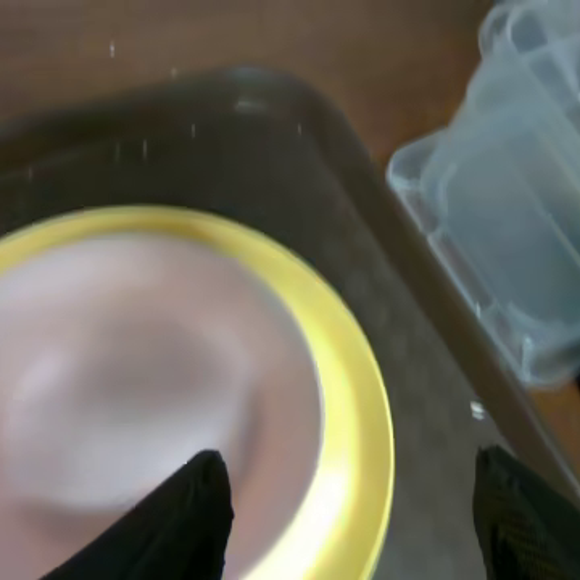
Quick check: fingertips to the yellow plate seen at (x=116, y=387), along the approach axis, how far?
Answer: 3.8 in
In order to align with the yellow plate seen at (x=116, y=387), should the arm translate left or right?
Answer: Left
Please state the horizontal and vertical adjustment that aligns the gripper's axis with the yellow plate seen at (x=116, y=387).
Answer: 3.5 in to the left, 2.0 in down
